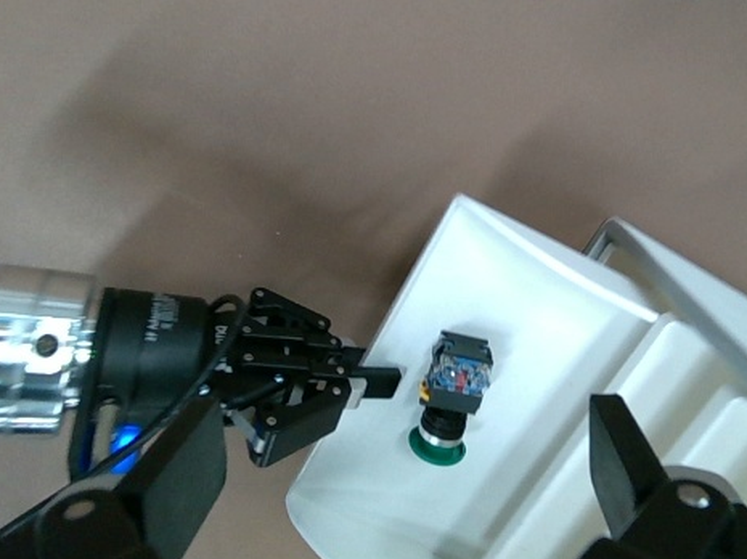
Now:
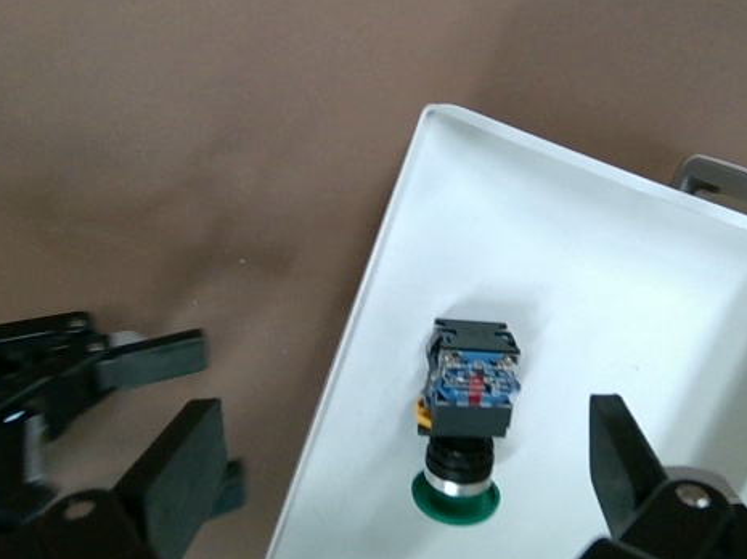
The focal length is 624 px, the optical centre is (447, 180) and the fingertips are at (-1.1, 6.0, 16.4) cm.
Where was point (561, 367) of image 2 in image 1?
[513, 371]
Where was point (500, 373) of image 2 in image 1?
[478, 374]
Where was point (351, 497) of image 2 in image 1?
[366, 436]
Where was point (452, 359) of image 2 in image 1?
[449, 360]
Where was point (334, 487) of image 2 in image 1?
[356, 427]
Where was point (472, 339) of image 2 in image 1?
[464, 348]
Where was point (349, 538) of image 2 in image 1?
[362, 464]
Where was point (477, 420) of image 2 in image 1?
[459, 401]
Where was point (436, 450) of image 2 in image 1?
[428, 415]
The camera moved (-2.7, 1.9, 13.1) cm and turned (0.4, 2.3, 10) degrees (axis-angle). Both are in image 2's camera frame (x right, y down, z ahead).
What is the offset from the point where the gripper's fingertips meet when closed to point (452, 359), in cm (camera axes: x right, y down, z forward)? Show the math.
Same point in image 1: (449, 360)
Lens distortion: small
Corrected for the turn = (449, 360) rotated by (-0.4, -2.3, -10) degrees = (456, 364)
Parallax in y = 364 - 359 = 5 px, too small to triangulate
Estimated depth: about 24.6 cm
Right of the camera = (x - centre x) * depth / focal length = (452 - 447) * 24.6 / 624 = 0.2 cm
Down from the camera = (y - centre y) * depth / focal length = (359 - 180) * 24.6 / 624 = 7.1 cm
Offset = (right, down, depth) - fingertips = (0.2, 7.1, 24.6) - (-1.1, 6.0, 16.4) = (1.3, 1.1, 8.2) cm
Is that point where the fingertips would close? no
